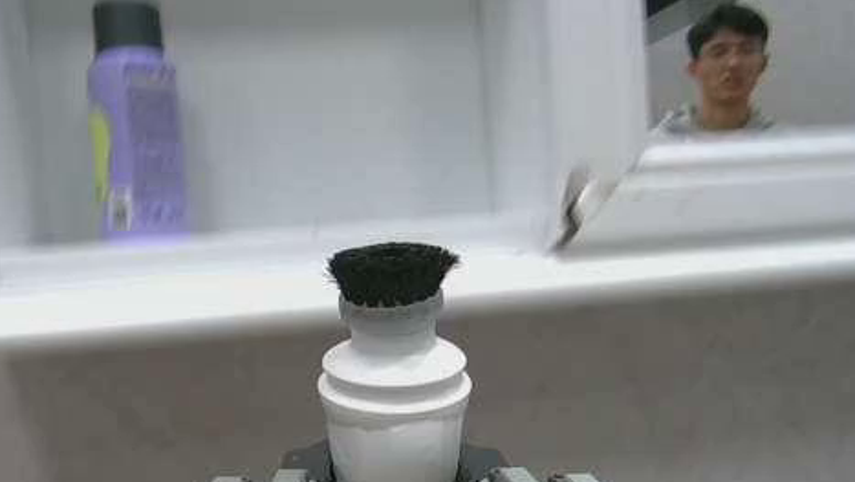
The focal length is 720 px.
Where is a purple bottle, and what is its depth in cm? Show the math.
Pixel: (140, 120)
Edges: (91, 121), (178, 113)
Apparent size = sqrt((178 - 91)^2 + (121 - 113)^2) = 87 px
Actual size: about 4.2 cm
Distance = focal length * actual size / apparent size = 720 * 4.2 / 87 = 34.8 cm
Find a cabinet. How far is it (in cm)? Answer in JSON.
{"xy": [222, 299], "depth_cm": 31.8}
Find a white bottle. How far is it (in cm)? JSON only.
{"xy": [392, 424], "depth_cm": 18.1}
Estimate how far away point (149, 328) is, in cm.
30.7
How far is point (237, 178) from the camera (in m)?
0.427
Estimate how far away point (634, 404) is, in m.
0.476
